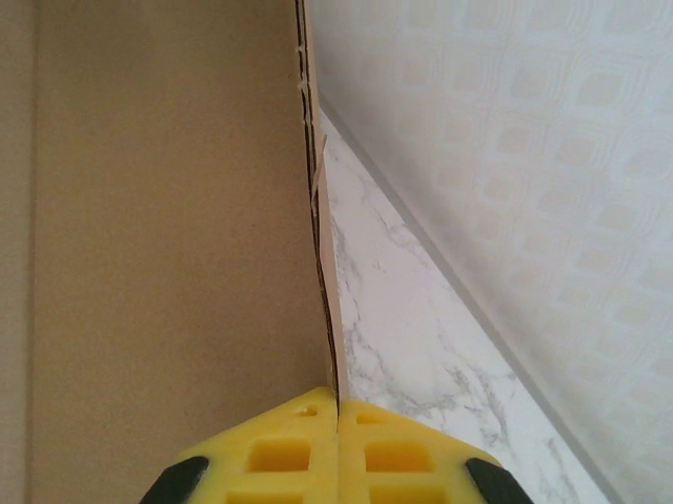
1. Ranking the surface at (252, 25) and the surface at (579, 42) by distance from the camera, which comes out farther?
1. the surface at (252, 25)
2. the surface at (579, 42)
2.
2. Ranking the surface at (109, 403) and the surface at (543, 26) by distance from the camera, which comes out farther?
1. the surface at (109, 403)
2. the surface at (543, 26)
2.
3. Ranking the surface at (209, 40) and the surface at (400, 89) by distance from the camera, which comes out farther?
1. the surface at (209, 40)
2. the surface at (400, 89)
2.
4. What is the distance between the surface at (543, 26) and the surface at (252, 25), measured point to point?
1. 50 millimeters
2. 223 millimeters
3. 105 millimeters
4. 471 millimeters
2.
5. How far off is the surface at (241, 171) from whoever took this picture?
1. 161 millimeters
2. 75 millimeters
1.
